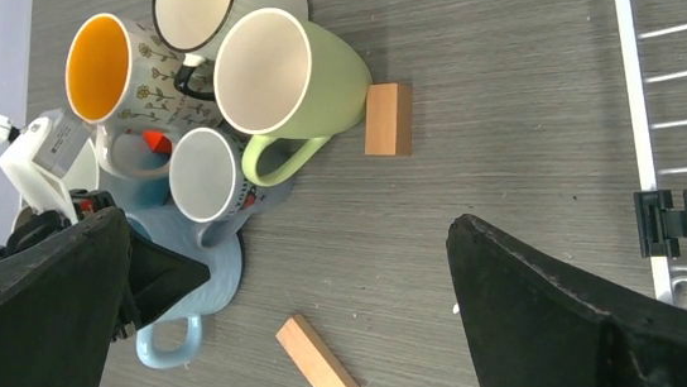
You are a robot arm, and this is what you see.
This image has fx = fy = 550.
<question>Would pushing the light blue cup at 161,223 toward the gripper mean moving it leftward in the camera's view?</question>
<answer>No</answer>
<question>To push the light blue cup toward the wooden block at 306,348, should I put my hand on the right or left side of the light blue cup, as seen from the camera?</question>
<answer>Left</answer>
